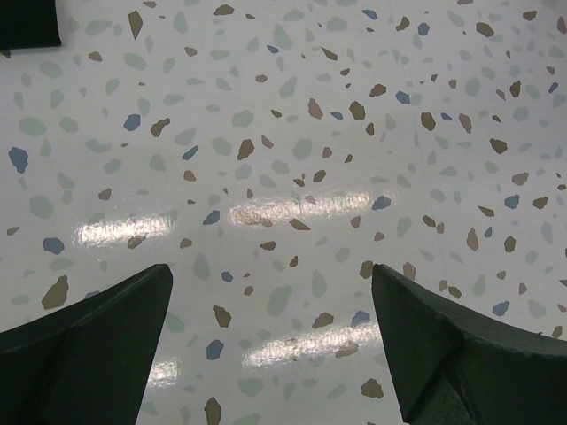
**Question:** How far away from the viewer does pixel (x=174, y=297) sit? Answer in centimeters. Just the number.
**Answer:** 26.8

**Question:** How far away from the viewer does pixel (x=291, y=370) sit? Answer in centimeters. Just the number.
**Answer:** 27.4

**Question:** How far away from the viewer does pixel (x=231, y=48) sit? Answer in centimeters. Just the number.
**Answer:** 30.9

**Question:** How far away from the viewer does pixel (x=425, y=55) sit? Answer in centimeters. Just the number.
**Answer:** 34.1

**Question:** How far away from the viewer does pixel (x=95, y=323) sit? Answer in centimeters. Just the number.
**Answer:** 8.8

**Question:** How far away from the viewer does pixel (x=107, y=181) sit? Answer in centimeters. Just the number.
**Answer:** 27.4

